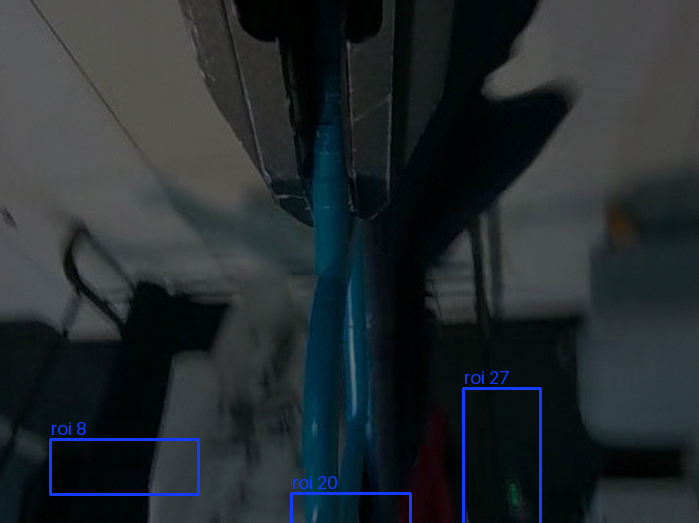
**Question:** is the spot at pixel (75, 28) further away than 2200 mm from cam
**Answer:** no

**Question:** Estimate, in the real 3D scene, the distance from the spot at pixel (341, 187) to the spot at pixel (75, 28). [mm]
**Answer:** 986

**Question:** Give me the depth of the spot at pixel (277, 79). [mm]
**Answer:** 70

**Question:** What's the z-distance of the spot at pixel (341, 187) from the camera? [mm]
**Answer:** 87

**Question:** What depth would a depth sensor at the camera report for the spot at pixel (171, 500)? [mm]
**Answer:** 840

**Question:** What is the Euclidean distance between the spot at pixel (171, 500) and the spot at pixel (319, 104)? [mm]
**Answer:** 898

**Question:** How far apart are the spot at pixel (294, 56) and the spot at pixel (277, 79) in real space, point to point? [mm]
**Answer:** 4

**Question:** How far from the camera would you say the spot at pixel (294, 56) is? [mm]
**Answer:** 72

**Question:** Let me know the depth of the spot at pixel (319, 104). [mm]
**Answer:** 81

